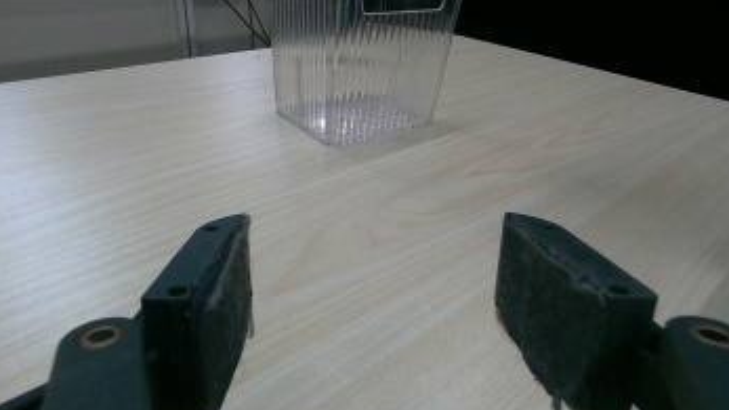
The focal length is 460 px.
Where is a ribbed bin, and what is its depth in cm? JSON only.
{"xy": [364, 24], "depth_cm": 27.1}
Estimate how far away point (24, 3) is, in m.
1.277
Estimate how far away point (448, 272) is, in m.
0.205
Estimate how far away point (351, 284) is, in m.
0.195
